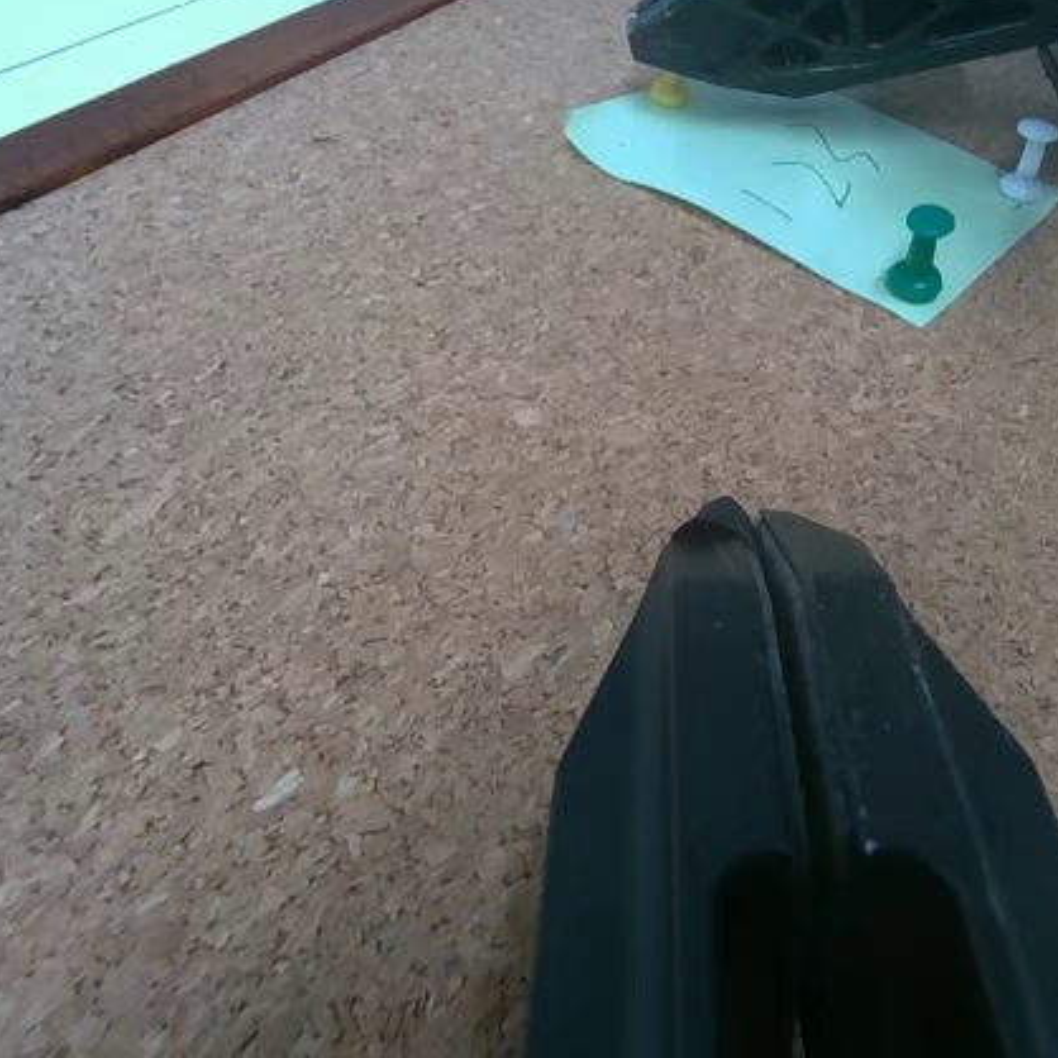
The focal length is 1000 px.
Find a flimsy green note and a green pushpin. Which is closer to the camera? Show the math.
Flimsy green note: at (811, 183), depth ≈ 17.1 cm
Green pushpin: at (920, 256), depth ≈ 14.5 cm
Depths: 14.5 < 17.1
Closer to the camera: green pushpin
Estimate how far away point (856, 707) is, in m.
0.07
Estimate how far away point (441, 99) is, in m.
0.19
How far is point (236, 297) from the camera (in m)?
0.14
